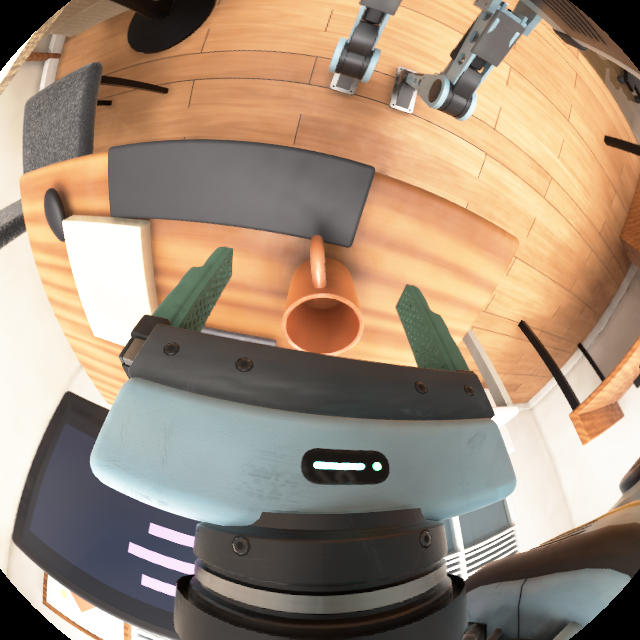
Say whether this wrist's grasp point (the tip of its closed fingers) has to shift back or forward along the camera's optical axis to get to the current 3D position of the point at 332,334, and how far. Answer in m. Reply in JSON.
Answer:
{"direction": "forward", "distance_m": 0.114}

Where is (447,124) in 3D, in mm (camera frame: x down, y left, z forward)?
(-783, -510, 661)

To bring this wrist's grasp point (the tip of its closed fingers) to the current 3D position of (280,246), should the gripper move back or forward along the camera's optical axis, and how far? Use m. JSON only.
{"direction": "forward", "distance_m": 0.105}

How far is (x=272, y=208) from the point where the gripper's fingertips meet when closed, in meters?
0.115

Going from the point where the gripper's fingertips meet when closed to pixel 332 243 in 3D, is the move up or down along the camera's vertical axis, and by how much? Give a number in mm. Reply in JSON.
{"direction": "up", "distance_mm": 52}

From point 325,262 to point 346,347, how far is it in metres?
0.090

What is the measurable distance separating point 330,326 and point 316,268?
0.310 ft

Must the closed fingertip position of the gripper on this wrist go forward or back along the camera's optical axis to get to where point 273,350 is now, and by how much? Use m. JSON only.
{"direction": "back", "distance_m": 0.085}

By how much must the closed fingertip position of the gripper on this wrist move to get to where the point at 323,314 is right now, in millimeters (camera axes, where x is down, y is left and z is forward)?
(20, -4, 143)

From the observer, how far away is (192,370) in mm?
54

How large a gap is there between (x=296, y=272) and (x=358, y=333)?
94mm

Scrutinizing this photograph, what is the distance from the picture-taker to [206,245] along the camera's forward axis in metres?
0.251

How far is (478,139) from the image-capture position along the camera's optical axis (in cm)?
67.7

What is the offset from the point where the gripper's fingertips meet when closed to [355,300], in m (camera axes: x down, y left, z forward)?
(0.009, -0.032, 0.067)

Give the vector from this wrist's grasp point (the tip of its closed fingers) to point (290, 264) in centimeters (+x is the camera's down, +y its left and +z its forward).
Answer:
(-3.6, 3.3, 11.9)

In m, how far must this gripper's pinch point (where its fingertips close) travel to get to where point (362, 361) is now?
0.090

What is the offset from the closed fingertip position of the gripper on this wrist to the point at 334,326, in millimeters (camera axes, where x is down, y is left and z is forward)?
(33, -16, 122)

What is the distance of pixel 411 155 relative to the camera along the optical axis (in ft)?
2.517

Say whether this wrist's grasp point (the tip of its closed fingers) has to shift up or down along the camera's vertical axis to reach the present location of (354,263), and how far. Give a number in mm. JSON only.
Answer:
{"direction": "up", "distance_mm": 38}

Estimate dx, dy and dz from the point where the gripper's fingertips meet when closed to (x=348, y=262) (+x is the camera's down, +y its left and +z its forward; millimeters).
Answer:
(-38, -32, 118)
